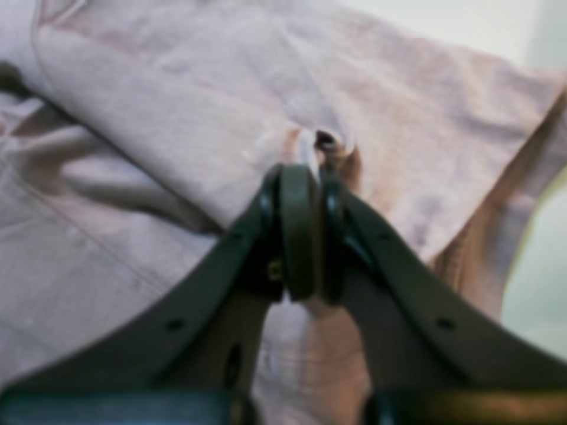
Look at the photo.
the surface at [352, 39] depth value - 14.2 cm.
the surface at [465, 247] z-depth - 12.7 cm.
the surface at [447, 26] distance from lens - 14.8 cm.
